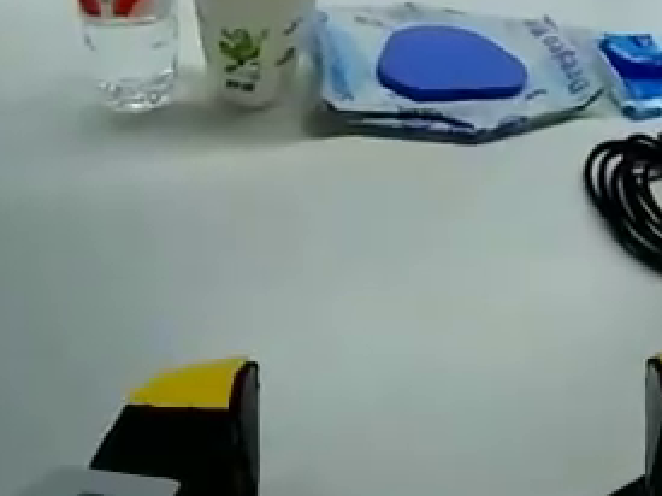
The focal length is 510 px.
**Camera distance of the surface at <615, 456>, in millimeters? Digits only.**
184

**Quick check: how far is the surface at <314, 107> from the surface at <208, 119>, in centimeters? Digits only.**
6.3

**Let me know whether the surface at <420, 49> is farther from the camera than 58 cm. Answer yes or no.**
no

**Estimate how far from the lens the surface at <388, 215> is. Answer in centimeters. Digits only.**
25.0

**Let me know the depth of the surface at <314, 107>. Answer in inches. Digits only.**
11.3

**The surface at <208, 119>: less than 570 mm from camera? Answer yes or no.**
yes

